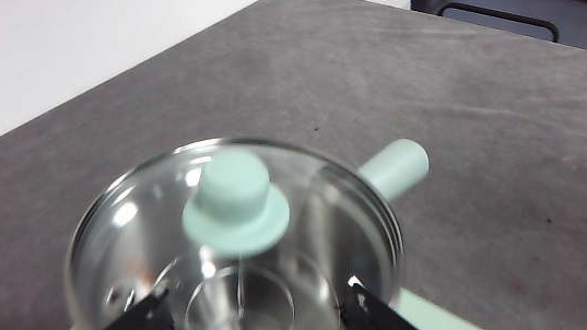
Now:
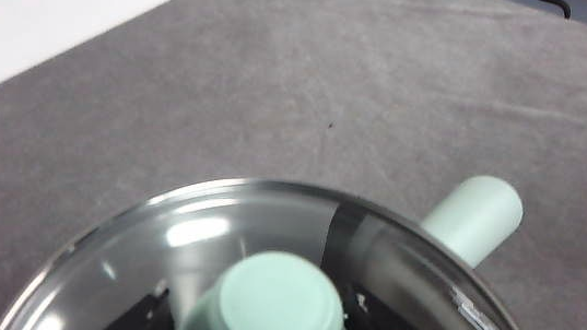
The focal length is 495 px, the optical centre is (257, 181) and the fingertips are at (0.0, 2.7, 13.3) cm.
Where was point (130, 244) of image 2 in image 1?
[168, 178]
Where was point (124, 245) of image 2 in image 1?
[164, 178]
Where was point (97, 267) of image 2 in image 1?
[150, 188]
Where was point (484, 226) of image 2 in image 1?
[400, 171]
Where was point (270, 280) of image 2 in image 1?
[235, 168]
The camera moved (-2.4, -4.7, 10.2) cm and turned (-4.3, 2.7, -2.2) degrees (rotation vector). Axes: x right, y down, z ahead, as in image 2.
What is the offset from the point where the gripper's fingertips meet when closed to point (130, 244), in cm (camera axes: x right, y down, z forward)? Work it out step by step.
Same point in image 1: (168, 178)
Lens distortion: small
With the camera's turn undone = (168, 178) rotated by (4.3, -2.7, 2.2) degrees = (144, 137)
Shift in y = 137 - 244 = -107 px
Pixels from centre = 137 - 181 = -44 px
Depth = (focal length * move down - pixels from centre * move ahead) / shift = (495 * (-4.7) - (-44) * 10.2) / (-107) = (-2326.5 - (-448.8)) / (-107) = -1877.7 / (-107) = 17.5 cm
Right of the camera = (x - centre x) * depth / focal length = (130 - 257) * 17.5 / 495 = -4.5 cm
Down from the camera = (y - centre y) * depth / focal length = (244 - 181) * 17.5 / 495 = 2.2 cm
Offset = (right, down, depth) - fingertips = (-4.5, 2.2, 17.5) - (0.0, 2.7, 13.3) = (-4.5, -0.5, 4.2) cm
Between the fingers? no
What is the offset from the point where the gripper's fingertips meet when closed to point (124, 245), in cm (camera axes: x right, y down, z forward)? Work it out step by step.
Same point in image 1: (164, 178)
Lens distortion: small
With the camera's turn undone = (164, 178) rotated by (4.3, -2.7, 2.2) degrees = (140, 136)
Shift in y = 136 - 245 = -109 px
Pixels from centre = 136 - 181 = -45 px
Depth = (focal length * move down - pixels from centre * move ahead) / shift = (495 * (-4.7) - (-45) * 10.2) / (-109) = (-2326.5 - (-459)) / (-109) = -1867.5 / (-109) = 17.1 cm
Right of the camera = (x - centre x) * depth / focal length = (124 - 257) * 17.1 / 495 = -4.6 cm
Down from the camera = (y - centre y) * depth / focal length = (245 - 181) * 17.1 / 495 = 2.2 cm
Offset = (right, down, depth) - fingertips = (-4.6, 2.2, 17.1) - (0.0, 2.7, 13.3) = (-4.6, -0.5, 3.8) cm
Between the fingers? no
